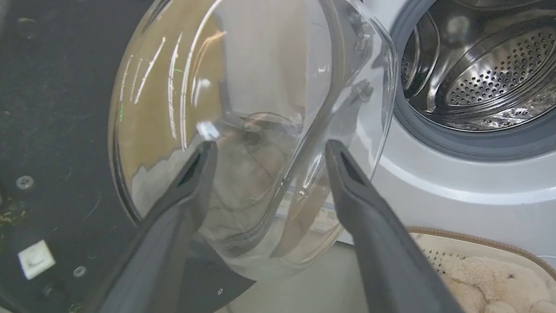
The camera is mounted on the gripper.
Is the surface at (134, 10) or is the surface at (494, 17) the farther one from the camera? the surface at (494, 17)
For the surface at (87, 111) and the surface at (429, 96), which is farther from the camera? the surface at (429, 96)
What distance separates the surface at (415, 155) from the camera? 53.1 cm
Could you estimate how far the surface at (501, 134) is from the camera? 48.3 cm
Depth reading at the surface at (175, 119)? 18.4 cm
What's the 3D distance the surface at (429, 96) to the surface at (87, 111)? 88.1 cm
